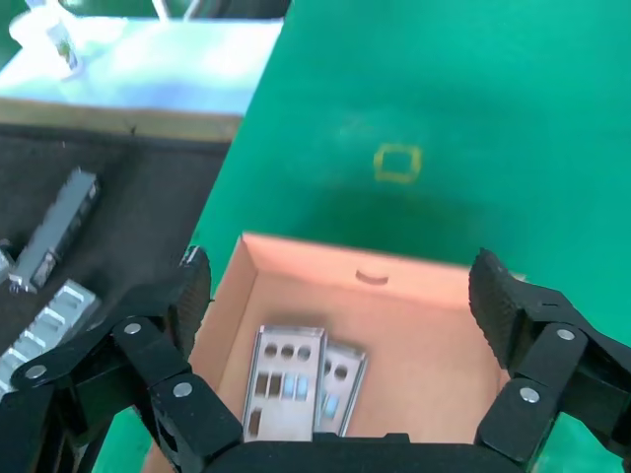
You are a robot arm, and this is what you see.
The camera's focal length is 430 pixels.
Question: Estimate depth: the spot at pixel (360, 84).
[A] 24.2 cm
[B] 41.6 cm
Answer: B

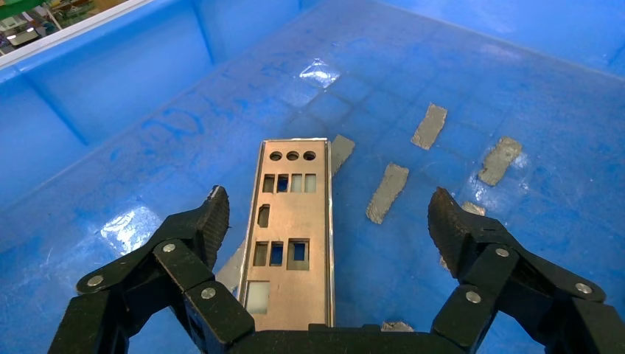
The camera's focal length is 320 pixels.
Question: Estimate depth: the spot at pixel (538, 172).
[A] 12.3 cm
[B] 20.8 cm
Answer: B

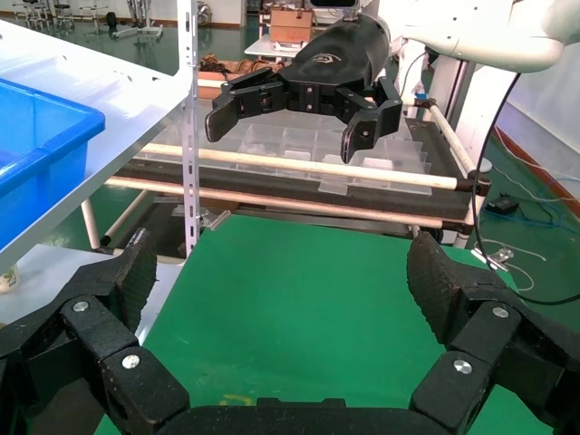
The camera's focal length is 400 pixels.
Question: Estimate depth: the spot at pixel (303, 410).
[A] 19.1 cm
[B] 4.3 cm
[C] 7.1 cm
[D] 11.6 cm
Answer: C

